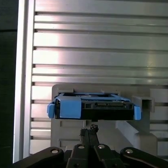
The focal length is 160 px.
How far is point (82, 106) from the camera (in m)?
0.201
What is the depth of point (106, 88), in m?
0.353
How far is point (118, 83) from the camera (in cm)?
35.6
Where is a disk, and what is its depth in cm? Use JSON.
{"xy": [95, 107], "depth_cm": 20.2}
